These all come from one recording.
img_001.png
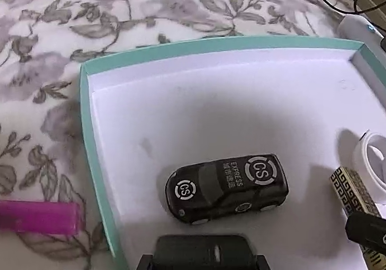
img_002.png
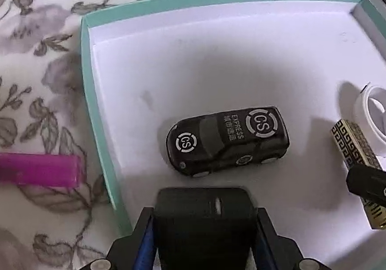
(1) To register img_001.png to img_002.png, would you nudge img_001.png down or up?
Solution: Up
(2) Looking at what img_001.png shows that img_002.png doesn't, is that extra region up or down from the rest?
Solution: Up
